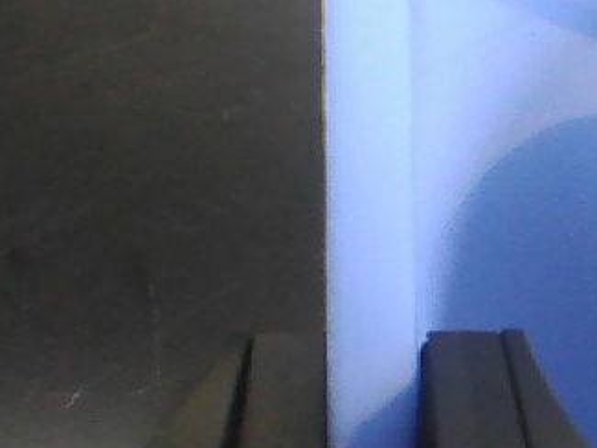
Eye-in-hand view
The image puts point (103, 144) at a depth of 419 mm.
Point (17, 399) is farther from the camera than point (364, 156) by 266 mm.
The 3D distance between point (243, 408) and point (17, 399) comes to 313 mm.
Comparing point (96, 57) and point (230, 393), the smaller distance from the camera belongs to point (230, 393).
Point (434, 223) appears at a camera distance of 172 mm.
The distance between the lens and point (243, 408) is 94 mm.
